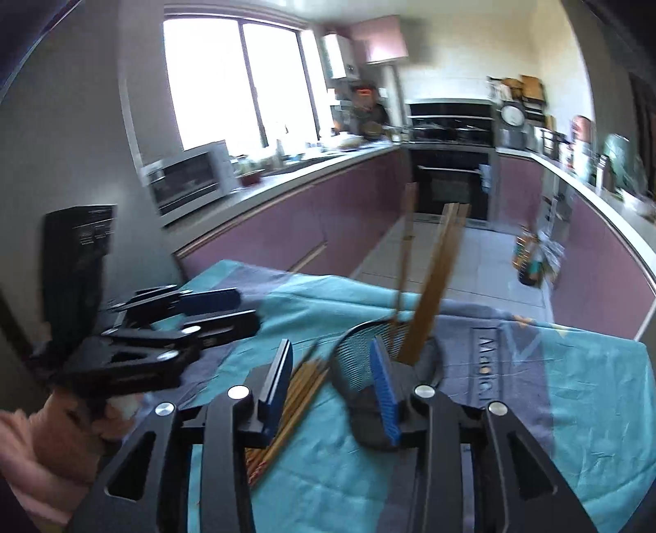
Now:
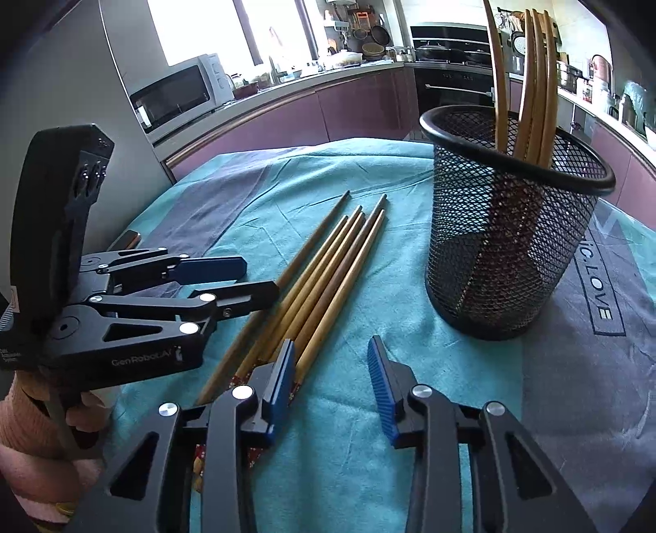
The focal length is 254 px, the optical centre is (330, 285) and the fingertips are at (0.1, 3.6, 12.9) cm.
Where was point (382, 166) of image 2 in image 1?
[340, 315]
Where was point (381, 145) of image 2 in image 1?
[345, 289]
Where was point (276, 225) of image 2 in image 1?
[263, 359]
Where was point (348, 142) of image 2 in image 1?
[323, 282]
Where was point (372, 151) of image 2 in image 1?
[338, 297]
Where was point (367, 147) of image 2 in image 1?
[335, 291]
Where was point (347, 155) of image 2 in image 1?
[320, 298]
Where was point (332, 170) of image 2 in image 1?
[307, 314]
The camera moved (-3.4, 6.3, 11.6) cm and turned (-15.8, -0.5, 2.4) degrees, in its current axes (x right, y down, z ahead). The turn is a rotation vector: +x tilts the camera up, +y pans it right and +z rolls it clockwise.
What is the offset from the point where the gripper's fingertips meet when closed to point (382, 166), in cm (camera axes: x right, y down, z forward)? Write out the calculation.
Match in image 1: (340, 315)
Lens distortion: too large to triangulate
Depth ≈ 23.1 cm
Right of the camera ≈ 5.3 cm
Down from the camera ≈ -12.0 cm
From the fingertips = (right, down, depth) − fingertips = (5.3, -12.0, 23.1) − (0.1, 3.6, 12.9) = (5.2, -15.6, 10.2) cm
If I closed now, would that point be between the fingertips? no
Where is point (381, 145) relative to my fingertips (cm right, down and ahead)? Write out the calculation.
Match in image 1: (345, 289)
Lens distortion: too large to triangulate
Depth ≈ 26.3 cm
Right of the camera ≈ 6.1 cm
Down from the camera ≈ -16.6 cm
From the fingertips = (right, down, depth) − fingertips = (6.1, -16.6, 26.3) − (0.1, 3.6, 12.9) = (6.0, -20.2, 13.4) cm
If I closed now, would that point be between the fingertips? no
